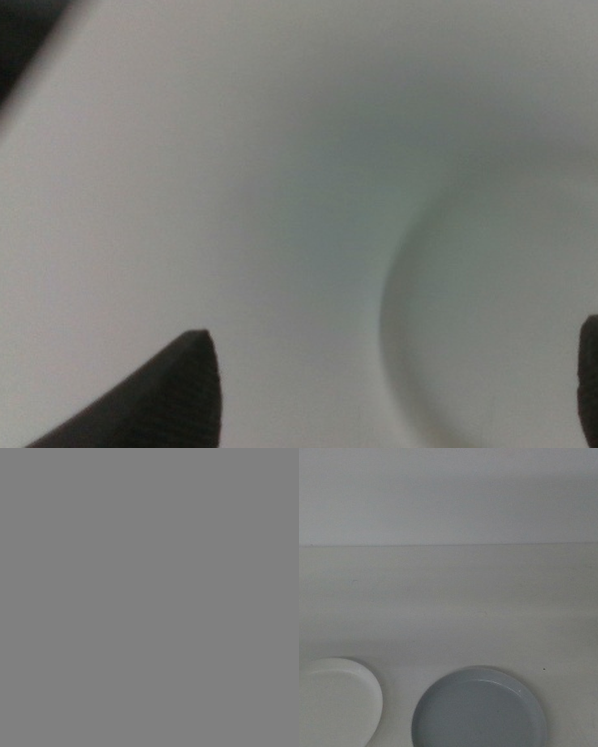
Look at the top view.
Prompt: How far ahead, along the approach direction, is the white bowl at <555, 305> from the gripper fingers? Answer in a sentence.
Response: The gripper's remaining advance to be level with the white bowl at <555, 305> is 18.7 centimeters.

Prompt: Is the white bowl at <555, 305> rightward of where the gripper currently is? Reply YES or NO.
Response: YES

